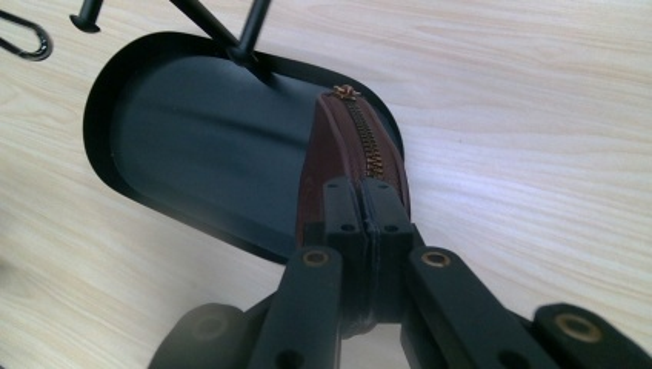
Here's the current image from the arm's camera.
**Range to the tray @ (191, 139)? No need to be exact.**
31 centimeters

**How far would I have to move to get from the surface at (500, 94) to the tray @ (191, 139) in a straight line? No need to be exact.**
26 centimeters

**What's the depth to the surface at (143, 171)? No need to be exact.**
32 centimeters

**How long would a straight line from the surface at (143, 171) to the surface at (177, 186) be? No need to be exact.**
4 centimeters

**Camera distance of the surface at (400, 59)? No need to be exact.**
28 centimeters

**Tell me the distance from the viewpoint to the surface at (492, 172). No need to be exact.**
25 centimeters

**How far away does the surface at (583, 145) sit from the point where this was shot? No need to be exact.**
24 centimeters

